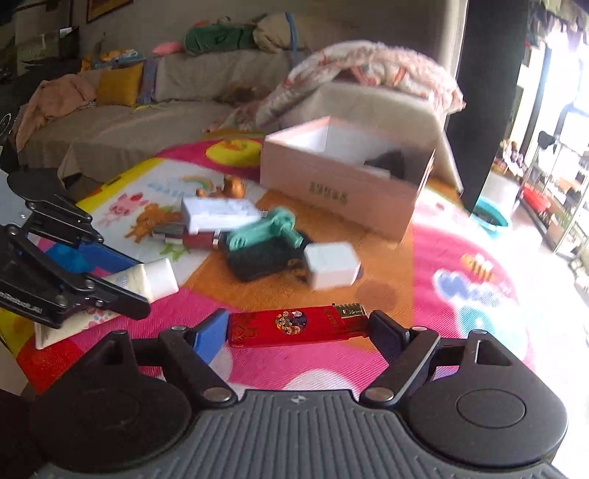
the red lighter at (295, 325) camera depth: 13.1 cm
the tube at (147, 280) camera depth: 16.2 cm
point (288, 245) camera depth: 25.9 cm
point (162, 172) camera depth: 36.5 cm
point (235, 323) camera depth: 13.2 cm
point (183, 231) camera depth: 24.5 cm
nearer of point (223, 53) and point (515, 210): Point (223, 53)
